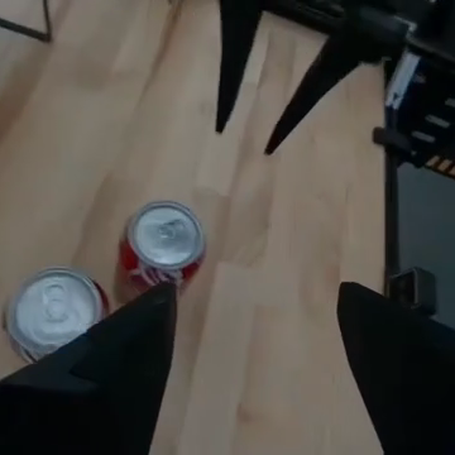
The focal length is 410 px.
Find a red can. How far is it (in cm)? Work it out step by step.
Pixel: (162, 247)
Endpoints: (118, 255), (205, 239)
Apparent span = √((205 - 118)² + (255 - 239)²) = 88 px
Real span ≈ 6.4 cm
Distance from the camera = focal length × real span / apparent span = 410 × 6.4 / 88 = 29.8 cm
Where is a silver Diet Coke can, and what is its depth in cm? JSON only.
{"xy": [58, 305], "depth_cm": 25.0}
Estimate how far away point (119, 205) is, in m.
0.426
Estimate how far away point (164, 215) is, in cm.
29.7
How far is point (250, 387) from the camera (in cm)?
38.1
